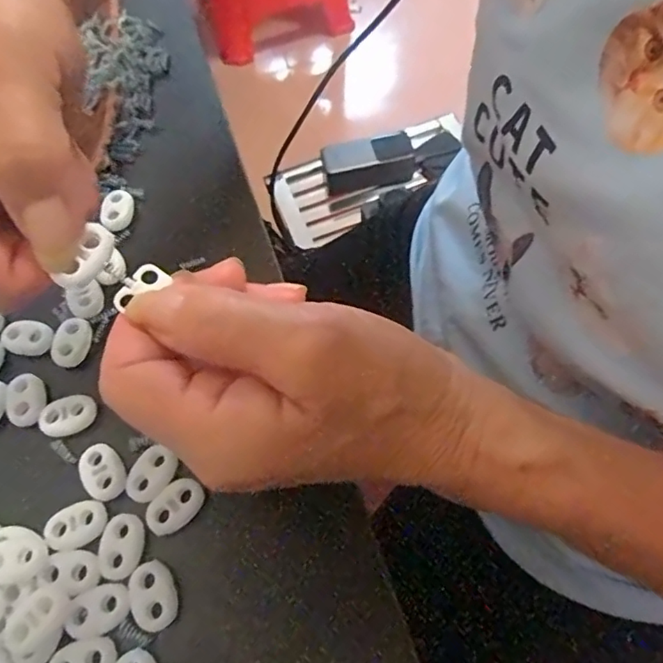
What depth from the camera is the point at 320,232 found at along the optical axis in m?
0.807

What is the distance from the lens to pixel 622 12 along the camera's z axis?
16.0cm

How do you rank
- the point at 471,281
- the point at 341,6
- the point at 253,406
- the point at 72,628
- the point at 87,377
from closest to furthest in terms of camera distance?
the point at 253,406 → the point at 72,628 → the point at 87,377 → the point at 471,281 → the point at 341,6

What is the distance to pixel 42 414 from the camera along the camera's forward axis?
0.227 metres

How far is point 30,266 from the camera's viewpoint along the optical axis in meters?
0.175

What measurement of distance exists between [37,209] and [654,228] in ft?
0.598

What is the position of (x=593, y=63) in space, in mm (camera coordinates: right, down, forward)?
(81, -83, 173)

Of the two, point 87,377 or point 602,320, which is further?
point 87,377

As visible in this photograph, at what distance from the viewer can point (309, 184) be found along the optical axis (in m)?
0.837

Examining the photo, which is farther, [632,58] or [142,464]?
[142,464]

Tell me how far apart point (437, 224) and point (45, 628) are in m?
0.279

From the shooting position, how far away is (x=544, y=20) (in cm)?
18.4

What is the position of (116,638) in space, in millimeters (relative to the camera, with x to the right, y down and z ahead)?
(-74, 105, 192)

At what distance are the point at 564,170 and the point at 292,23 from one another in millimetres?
1399

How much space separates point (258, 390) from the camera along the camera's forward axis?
0.155 meters

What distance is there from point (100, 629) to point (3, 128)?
0.537 feet

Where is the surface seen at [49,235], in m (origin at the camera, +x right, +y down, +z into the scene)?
(-0.084, -0.028, 0.165)

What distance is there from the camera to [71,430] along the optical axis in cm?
22.6

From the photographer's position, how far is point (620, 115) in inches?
6.74

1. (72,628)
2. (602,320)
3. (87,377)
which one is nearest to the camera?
(72,628)

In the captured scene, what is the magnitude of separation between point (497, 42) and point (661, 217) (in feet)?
0.324

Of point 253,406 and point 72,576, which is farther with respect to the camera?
point 72,576

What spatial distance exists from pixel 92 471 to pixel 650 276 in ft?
0.688
